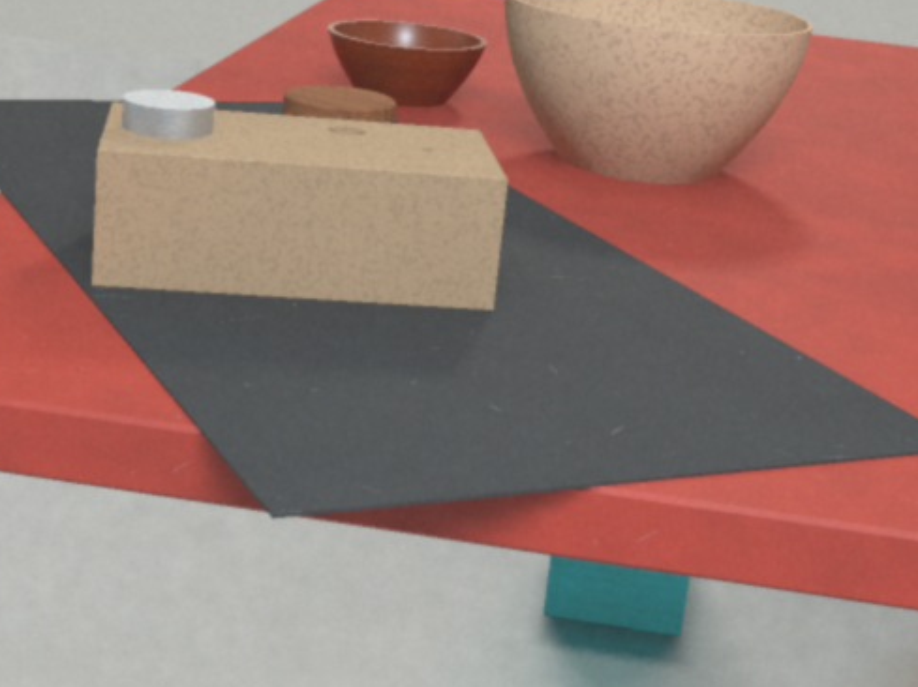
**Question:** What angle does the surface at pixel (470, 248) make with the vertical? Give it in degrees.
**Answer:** 0°

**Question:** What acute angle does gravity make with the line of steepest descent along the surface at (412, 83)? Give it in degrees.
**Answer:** 32°

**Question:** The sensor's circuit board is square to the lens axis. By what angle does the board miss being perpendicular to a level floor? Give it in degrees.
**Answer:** 18°

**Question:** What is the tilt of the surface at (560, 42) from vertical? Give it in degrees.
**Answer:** 11°

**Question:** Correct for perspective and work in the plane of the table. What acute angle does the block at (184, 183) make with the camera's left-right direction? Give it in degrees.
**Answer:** 7°

